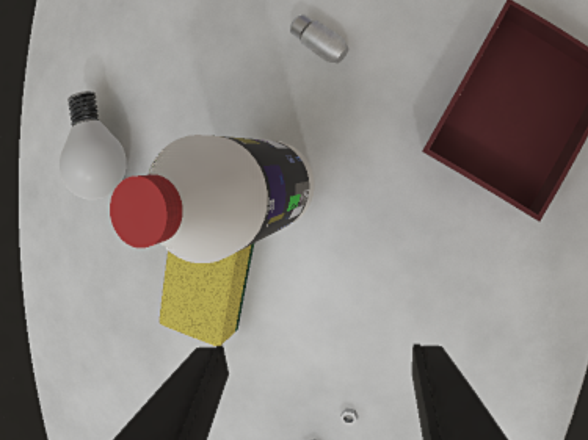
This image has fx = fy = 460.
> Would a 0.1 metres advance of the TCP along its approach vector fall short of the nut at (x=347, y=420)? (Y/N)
Y.
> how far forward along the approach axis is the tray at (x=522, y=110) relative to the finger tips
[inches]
Approximately 8.8 inches.
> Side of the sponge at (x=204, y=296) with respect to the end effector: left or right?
My answer: left.
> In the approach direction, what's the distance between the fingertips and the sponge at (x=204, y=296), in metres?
About 0.196 metres.
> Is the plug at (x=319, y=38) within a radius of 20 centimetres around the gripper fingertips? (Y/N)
N.
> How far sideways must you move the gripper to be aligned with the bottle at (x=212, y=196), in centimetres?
Estimate: 5.5 centimetres to the left.
